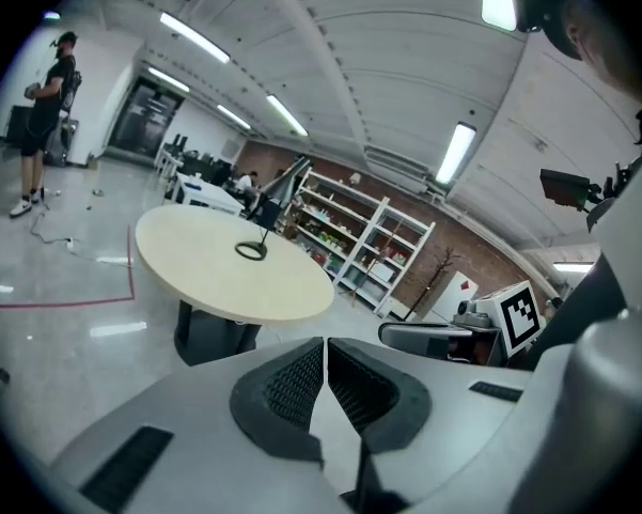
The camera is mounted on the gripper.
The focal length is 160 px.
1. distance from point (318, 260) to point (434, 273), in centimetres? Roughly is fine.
~243 cm
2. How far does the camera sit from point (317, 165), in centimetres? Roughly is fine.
~419 cm
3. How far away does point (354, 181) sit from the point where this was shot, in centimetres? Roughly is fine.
~321 cm
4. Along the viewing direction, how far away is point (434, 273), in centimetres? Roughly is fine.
~295 cm
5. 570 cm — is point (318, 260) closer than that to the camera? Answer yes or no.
yes
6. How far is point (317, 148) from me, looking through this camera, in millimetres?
~4201 mm
